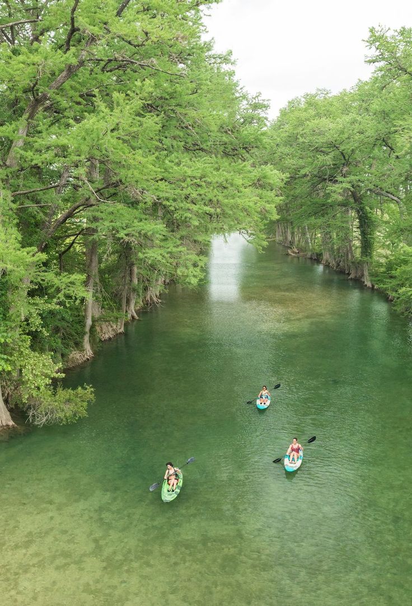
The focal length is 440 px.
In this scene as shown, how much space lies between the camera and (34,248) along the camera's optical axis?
599 inches

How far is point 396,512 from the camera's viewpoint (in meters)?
13.0

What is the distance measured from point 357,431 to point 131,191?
42.9ft

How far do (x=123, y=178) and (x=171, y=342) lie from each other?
13733 mm

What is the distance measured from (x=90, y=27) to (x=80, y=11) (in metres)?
1.61

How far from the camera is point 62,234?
23.6 m

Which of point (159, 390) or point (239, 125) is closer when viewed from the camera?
point (159, 390)

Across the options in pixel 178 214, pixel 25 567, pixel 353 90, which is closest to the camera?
pixel 25 567

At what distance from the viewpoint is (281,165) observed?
46.9m

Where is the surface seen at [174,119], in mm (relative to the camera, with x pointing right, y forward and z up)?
(-1489, 21234, 8801)

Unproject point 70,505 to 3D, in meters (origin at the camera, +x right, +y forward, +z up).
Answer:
(-4.06, 13.31, -6.07)

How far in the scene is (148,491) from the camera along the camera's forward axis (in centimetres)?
1408

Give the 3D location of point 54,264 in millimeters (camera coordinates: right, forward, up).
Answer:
(-7376, 21500, 1847)

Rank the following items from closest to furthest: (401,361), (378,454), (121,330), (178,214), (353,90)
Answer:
(378,454) → (178,214) → (401,361) → (121,330) → (353,90)

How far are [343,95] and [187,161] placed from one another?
5446 centimetres

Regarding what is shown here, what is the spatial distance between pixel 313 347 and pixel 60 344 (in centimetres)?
1471

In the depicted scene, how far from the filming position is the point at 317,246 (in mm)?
60469

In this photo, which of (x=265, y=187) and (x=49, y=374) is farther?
(x=265, y=187)

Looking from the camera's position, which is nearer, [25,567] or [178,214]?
[25,567]

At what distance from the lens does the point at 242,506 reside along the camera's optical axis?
43.9 feet

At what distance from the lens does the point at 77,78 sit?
18047 mm

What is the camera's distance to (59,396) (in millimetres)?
17609

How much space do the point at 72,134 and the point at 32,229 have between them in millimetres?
5879
